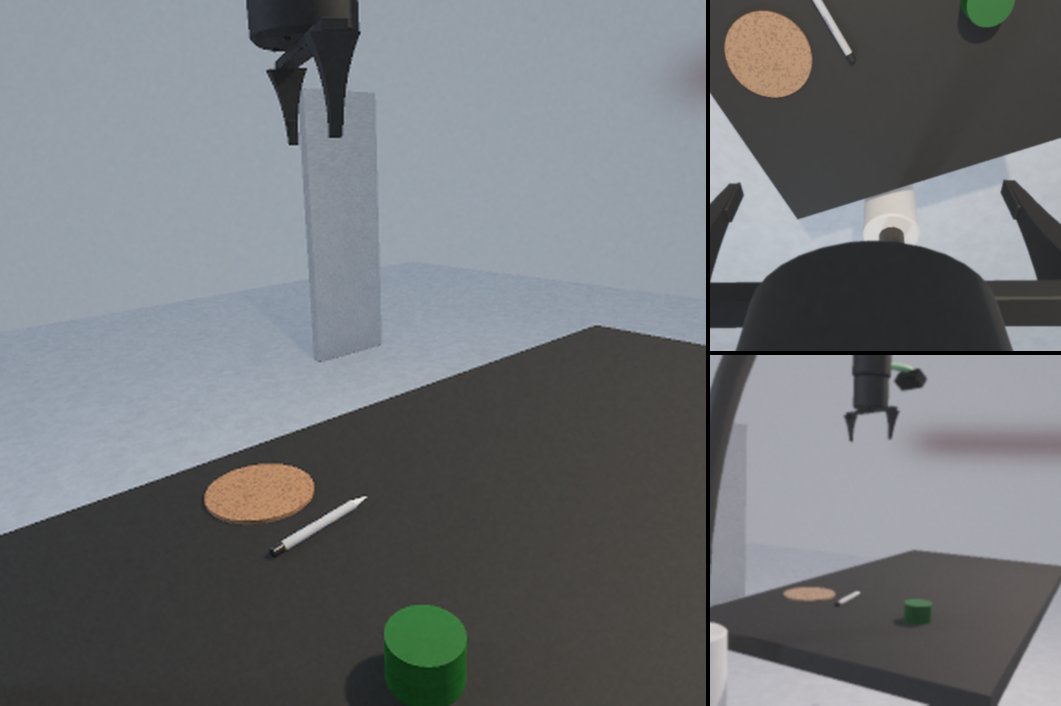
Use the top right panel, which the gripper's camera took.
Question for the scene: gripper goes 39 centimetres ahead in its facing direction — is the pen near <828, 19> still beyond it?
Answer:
Nope.
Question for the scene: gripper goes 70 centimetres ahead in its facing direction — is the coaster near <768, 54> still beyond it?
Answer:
Nope.
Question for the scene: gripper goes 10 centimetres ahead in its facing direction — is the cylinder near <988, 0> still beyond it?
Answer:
Yep.
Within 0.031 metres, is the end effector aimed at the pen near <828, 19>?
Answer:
Nope.
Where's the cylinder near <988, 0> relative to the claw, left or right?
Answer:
Right.
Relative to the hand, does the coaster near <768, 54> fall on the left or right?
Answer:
Left.
